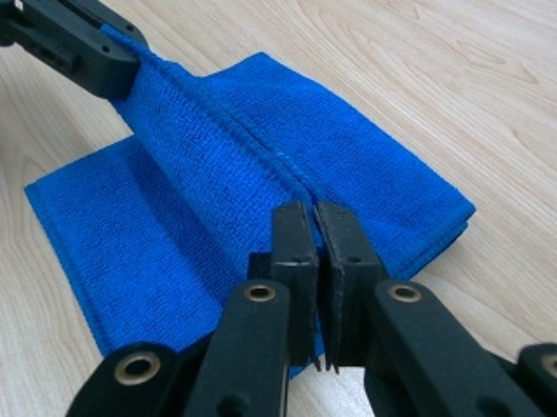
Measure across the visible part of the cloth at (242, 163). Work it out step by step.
Physical size ≈ 17.2 cm
Endpoints: (44, 227), (371, 123)
Apparent size = √((371 − 44)² + (227 − 123)²) = 343 px
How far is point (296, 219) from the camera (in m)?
0.088
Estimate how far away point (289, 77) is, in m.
0.230
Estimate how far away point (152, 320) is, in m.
0.147
